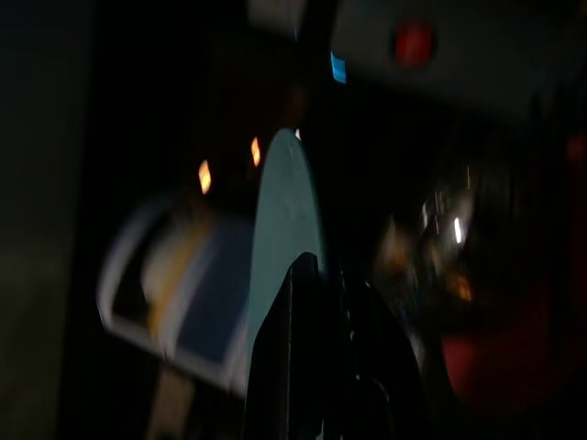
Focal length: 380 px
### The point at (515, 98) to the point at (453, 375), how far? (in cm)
28.8

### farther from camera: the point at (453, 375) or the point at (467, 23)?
point at (467, 23)

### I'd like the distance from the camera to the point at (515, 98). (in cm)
38.8

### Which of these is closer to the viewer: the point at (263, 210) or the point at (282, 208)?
point at (282, 208)

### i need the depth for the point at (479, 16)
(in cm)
37.7

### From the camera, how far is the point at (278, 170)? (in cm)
20.4

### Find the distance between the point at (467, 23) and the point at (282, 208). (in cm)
32.1

